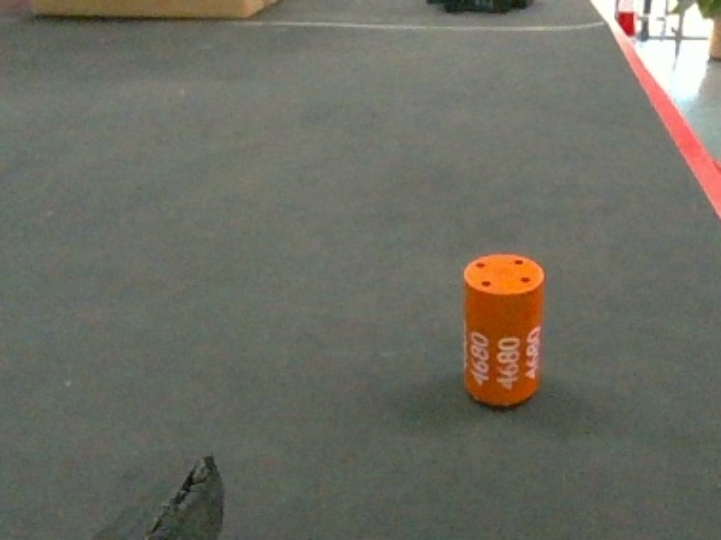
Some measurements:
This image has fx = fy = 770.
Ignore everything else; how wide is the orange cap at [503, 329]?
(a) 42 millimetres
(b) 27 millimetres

(a) 42 millimetres

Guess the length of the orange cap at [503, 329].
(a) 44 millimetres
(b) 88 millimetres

(b) 88 millimetres

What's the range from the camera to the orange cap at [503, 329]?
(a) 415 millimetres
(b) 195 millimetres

(a) 415 millimetres

